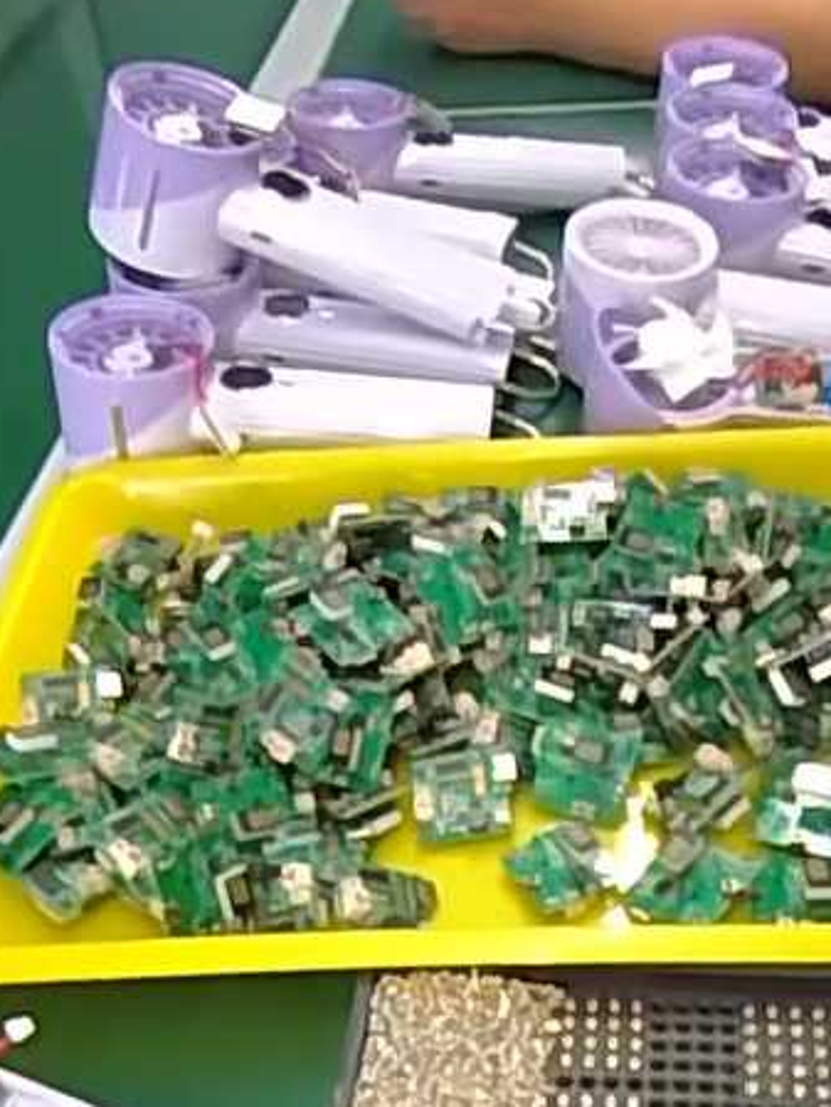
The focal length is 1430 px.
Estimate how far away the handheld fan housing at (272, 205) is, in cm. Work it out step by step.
Endpoints: (87, 221), (528, 303)
Real span ≈ 18.7 cm
Apparent span = √((528 − 87)² + (303 − 221)²) = 449 px
Distance from the camera = focal length × real span / apparent span = 1430 × 18.7 / 449 = 59.6 cm
